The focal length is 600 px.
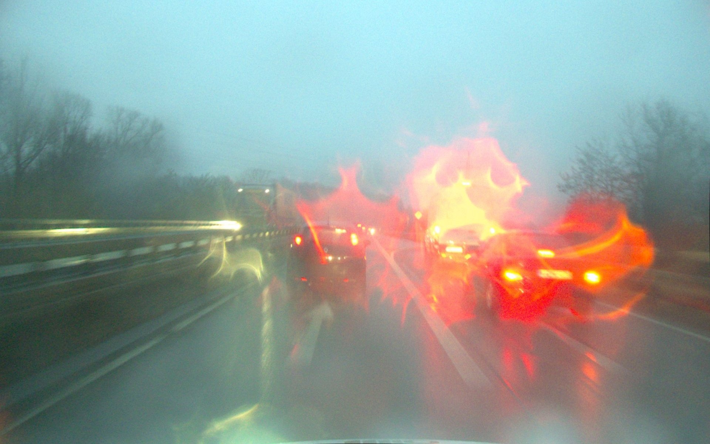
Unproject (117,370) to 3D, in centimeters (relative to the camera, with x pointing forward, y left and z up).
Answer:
(590, 241, -144)

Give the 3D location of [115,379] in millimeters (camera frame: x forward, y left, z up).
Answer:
(5788, 2382, -1487)

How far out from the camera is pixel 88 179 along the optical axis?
44308mm

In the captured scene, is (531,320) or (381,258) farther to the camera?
(381,258)

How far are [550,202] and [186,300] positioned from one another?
6.14 meters

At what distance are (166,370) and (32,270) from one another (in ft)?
9.31

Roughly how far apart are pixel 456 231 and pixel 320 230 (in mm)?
8661

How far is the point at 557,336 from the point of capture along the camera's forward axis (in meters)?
8.66

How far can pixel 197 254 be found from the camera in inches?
545

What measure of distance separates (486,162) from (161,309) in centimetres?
1260

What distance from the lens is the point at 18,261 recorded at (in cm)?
644

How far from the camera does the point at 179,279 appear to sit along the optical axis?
12.1 metres

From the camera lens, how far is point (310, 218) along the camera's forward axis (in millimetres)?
11169

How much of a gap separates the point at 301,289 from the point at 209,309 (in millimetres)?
1901

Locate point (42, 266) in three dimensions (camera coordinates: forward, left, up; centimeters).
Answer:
(712, 379, -55)

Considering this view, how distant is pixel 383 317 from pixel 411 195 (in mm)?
50842

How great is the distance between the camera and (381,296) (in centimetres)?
1117

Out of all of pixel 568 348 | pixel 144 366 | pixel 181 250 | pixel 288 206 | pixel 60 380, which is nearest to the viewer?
pixel 60 380

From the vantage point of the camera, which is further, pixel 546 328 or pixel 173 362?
pixel 546 328

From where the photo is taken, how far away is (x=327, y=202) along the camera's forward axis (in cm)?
1118

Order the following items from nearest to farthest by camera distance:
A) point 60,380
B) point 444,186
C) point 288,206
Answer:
point 60,380 → point 288,206 → point 444,186

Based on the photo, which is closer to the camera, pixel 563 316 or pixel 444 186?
pixel 563 316

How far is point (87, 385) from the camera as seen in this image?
5.42 meters
